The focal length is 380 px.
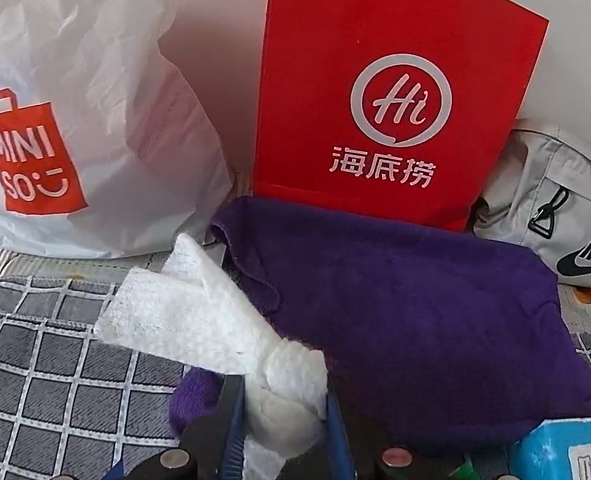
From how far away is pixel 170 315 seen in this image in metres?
0.135

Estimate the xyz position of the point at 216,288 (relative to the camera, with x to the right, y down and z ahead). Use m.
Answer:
(-0.030, 0.018, 0.138)

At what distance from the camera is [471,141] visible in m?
0.305

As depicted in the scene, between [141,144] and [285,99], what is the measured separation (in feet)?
0.399

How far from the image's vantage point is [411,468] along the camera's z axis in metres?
0.066

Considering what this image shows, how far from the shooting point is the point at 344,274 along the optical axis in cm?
33.9

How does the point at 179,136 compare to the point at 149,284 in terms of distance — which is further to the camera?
the point at 179,136

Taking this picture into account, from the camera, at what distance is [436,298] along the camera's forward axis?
337 mm

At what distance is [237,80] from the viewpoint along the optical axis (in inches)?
14.61

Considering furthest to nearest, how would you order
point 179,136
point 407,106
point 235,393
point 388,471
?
point 407,106 → point 179,136 → point 235,393 → point 388,471

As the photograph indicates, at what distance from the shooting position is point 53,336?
0.247 metres

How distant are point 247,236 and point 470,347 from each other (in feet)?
0.730

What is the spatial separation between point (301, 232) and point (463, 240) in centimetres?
17.0

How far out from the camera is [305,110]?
0.966ft

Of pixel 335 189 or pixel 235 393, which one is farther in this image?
pixel 335 189

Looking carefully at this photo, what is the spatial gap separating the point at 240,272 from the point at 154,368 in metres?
0.103

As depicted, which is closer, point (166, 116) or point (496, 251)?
point (166, 116)

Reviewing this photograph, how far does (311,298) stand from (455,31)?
0.250 m

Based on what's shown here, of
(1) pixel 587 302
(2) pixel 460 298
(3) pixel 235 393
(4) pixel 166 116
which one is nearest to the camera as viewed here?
(3) pixel 235 393

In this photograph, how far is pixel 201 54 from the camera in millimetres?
349

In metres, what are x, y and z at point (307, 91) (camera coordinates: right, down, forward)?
(0.010, -0.119, 0.283)

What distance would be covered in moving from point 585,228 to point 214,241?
41.2 centimetres

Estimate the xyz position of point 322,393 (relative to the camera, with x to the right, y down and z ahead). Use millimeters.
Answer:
(9, 47, 109)
